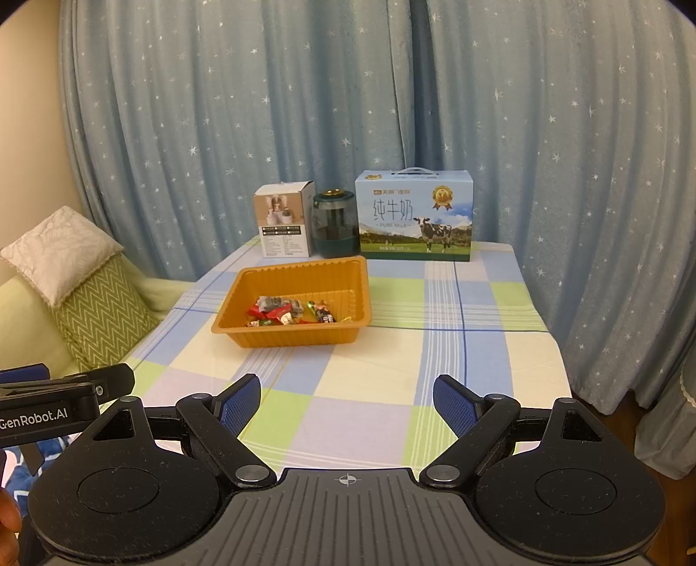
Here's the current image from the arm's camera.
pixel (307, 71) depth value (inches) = 30.5
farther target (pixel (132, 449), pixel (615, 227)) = pixel (615, 227)
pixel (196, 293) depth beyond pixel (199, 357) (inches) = 7.7
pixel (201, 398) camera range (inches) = 3.6
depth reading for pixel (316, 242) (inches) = 33.0
